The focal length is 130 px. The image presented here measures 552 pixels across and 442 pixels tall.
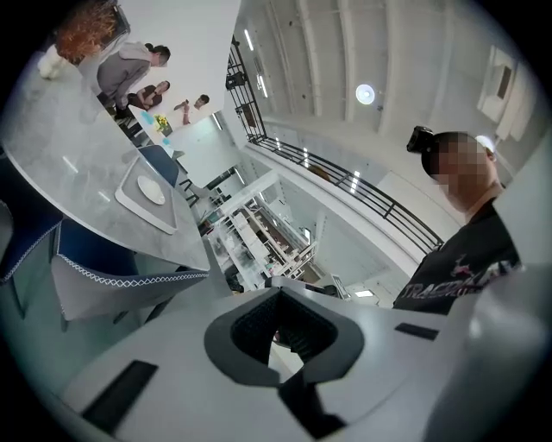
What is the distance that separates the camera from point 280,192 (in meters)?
4.31

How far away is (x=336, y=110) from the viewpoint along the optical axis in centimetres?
398.0

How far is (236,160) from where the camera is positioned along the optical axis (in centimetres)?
561.6

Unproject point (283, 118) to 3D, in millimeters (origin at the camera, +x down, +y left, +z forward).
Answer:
(-5310, -302, 5621)

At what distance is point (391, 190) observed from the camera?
254.2 cm

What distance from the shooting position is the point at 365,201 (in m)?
2.70

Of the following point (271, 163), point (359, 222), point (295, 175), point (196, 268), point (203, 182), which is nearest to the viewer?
point (196, 268)

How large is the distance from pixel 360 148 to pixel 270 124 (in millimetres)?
4727

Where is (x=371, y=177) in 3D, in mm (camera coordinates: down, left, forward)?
(-1678, -3459, 4072)

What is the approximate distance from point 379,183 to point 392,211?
2.936 feet

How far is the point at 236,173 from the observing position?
19.383 feet

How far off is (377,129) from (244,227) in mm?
5351

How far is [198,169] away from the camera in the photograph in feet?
15.80

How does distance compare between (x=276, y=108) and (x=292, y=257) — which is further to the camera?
(x=276, y=108)

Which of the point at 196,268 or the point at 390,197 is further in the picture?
the point at 390,197

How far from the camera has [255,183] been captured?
130.42 inches

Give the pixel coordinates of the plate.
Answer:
(152, 190)

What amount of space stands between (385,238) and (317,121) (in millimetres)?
5497
